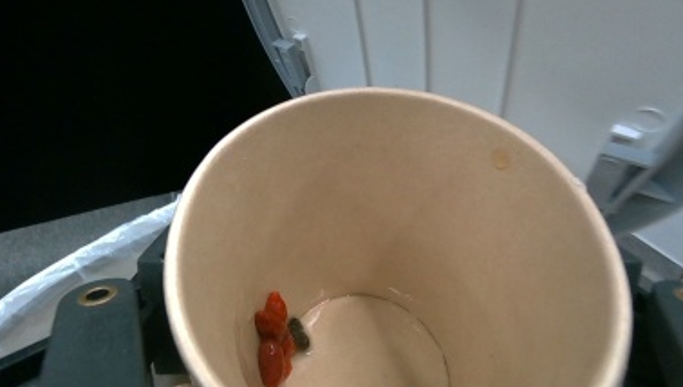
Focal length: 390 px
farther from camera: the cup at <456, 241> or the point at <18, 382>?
The cup at <456, 241>
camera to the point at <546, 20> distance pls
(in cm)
11.4 cm
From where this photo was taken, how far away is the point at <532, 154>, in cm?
8.3 cm
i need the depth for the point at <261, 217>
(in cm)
9.8 cm
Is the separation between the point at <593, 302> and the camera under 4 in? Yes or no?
Yes
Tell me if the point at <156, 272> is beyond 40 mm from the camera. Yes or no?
Yes
